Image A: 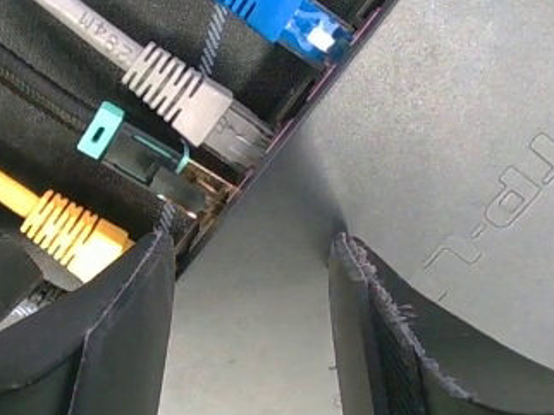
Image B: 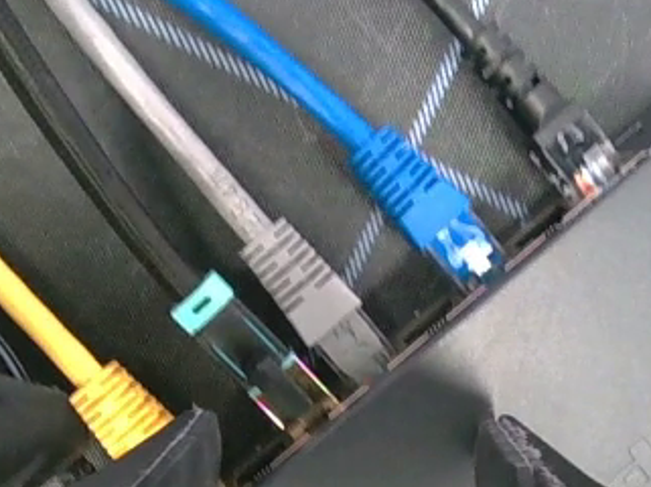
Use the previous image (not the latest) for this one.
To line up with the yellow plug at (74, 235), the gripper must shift left.
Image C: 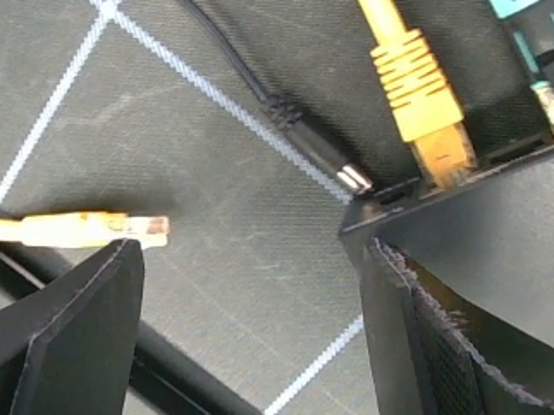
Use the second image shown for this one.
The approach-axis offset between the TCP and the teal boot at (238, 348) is 1.2 centimeters.
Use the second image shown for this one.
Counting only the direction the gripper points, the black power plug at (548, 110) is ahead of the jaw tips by 4.9 centimeters.
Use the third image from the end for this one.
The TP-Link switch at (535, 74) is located 7.2 centimeters from the end effector's fingertips.
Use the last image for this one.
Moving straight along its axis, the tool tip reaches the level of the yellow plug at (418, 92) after 2.7 centimeters.
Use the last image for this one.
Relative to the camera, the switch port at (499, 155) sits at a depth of 15.2 centimeters.
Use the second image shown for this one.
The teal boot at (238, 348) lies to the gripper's left.
